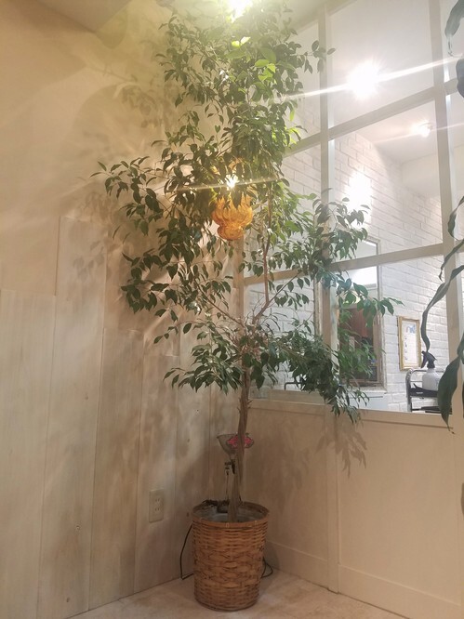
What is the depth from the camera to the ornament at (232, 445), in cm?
189.0
